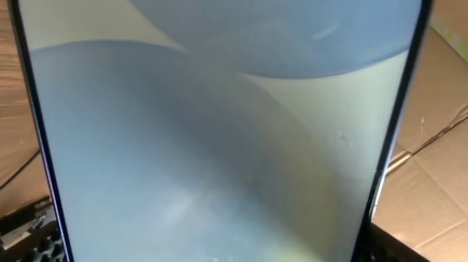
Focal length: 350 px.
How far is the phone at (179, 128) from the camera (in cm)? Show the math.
Physical size ~ 7.6 cm
Endpoints: (37, 128), (396, 128)
Size in pixels = 396 - 37 = 359 px
Distance from the camera = focal length * physical size / size in pixels = 350 * 7.6 / 359 = 7.4 cm
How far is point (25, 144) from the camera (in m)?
0.39
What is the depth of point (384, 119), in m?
0.07
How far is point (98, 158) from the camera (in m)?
0.08
